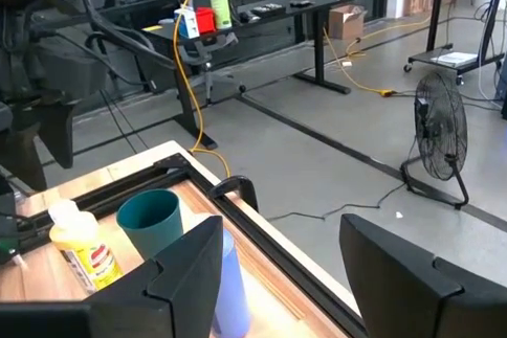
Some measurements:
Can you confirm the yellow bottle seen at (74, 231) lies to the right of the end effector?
no
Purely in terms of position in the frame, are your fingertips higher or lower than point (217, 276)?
higher
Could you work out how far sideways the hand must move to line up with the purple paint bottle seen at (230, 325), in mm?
left 37 millimeters
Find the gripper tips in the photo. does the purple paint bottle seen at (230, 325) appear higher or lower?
lower
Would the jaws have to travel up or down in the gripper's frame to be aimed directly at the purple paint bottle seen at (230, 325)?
down
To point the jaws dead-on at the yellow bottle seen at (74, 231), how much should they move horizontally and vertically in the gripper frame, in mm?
left 210 millimeters, down 141 millimeters
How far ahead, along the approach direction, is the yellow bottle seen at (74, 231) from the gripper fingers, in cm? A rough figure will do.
23 centimeters
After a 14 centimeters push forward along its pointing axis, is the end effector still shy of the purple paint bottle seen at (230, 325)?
yes
